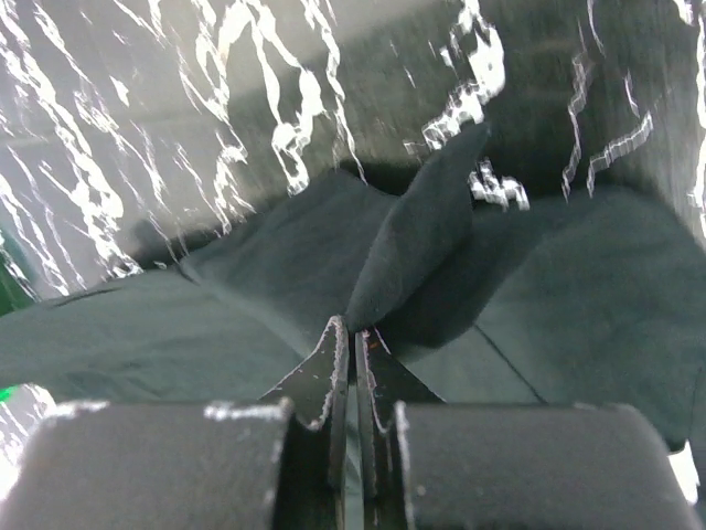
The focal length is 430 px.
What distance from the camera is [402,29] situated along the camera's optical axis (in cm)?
23.5

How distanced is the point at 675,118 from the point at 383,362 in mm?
205

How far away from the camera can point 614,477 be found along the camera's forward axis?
31mm

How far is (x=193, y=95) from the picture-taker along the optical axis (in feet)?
0.984

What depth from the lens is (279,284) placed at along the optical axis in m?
0.311

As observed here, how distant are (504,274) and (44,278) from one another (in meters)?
0.466

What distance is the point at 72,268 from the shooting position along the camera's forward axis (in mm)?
431

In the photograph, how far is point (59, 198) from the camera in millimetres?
395

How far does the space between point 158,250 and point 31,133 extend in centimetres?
15.3

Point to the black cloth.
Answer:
(425, 242)

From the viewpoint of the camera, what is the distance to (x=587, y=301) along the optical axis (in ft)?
0.843

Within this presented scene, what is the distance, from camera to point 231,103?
0.291 metres

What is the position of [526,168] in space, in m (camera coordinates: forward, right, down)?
(0.240, 0.094, -0.056)

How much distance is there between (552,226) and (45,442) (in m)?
0.254

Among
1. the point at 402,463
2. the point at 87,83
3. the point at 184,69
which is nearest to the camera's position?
the point at 402,463

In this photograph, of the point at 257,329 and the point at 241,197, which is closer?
the point at 241,197

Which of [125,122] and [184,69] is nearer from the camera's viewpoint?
[184,69]

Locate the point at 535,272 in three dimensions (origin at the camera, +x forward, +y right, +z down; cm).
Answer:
(26.0, 10.7, 0.1)
